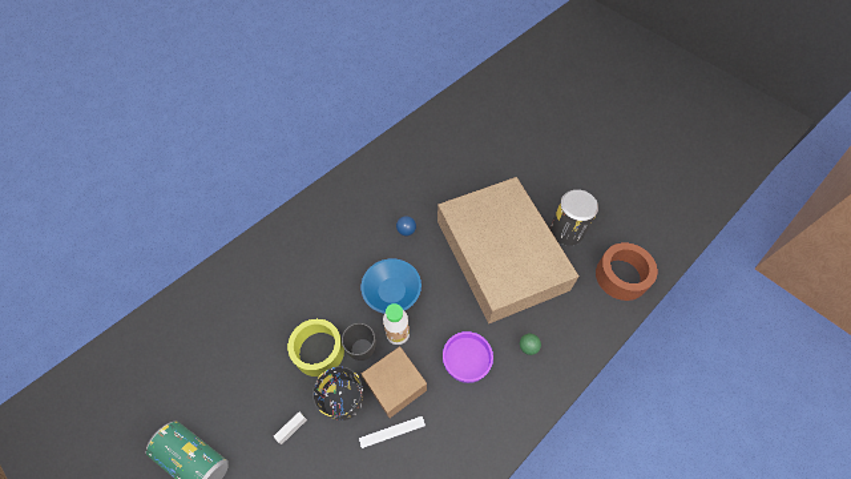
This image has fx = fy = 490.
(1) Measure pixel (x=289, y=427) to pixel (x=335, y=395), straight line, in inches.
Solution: 3.8
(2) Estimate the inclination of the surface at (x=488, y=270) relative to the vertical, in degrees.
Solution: 90
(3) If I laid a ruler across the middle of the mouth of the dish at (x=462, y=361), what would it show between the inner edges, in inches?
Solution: 3.4
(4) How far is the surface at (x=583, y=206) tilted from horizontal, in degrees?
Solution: 0
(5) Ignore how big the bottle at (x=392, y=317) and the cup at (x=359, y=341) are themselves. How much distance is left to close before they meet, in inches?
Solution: 0.9
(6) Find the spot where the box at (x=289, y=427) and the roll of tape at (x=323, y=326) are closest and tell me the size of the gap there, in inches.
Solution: 2.7
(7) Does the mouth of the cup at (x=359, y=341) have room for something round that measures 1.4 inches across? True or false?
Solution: True
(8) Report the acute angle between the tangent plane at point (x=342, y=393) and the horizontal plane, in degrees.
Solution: 0
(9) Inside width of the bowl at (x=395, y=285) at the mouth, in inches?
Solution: 4.3
